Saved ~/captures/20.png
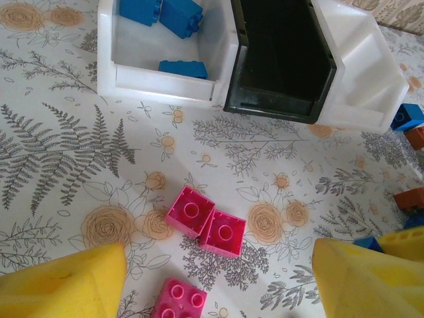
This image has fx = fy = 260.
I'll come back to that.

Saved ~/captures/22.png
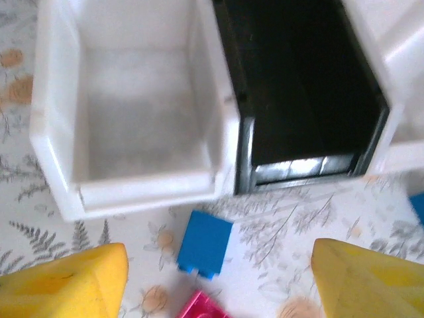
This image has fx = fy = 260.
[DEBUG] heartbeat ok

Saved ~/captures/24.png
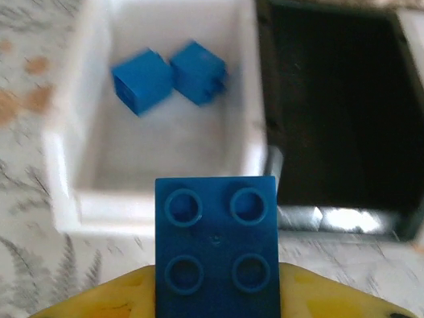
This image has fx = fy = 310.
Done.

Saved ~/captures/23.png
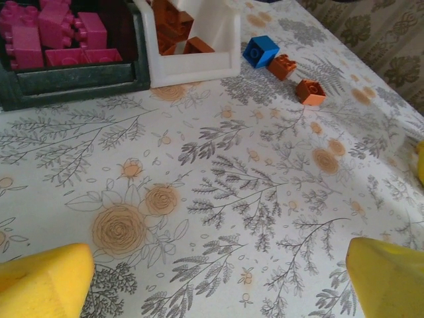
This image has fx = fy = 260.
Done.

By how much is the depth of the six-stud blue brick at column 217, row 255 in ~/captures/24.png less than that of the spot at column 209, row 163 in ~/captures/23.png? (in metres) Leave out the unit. 0.188
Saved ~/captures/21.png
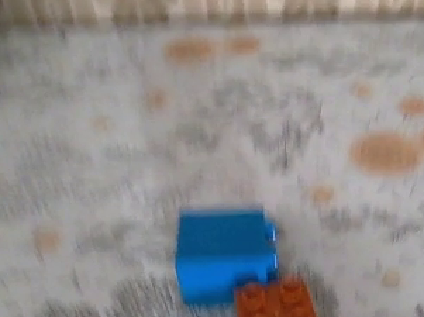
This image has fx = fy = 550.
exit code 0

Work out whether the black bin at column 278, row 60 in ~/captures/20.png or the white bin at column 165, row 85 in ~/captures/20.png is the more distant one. black bin
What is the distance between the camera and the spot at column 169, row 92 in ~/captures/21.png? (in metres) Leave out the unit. 0.391
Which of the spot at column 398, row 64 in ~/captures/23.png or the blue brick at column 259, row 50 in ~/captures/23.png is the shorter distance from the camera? blue brick at column 259, row 50 in ~/captures/23.png
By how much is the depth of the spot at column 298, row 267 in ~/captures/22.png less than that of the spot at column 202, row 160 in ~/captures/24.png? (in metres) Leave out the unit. 0.037
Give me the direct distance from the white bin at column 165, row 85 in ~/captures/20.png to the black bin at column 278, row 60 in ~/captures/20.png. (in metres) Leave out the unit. 0.205
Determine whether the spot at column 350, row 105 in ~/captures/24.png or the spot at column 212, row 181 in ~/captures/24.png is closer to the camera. spot at column 212, row 181 in ~/captures/24.png
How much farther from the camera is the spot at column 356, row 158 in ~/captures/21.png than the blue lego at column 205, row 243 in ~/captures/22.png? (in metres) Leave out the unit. 0.120
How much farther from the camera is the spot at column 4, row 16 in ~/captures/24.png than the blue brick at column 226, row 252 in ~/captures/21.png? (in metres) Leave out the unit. 0.071
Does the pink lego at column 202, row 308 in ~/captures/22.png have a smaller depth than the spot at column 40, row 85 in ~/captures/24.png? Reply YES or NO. YES
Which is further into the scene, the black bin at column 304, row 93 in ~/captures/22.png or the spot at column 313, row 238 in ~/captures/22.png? black bin at column 304, row 93 in ~/captures/22.png
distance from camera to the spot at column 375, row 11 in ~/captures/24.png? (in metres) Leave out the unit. 0.254
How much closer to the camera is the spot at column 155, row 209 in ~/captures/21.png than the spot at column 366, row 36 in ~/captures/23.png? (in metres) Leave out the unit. 0.286
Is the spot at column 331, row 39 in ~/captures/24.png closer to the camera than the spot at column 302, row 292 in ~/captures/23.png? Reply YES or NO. NO
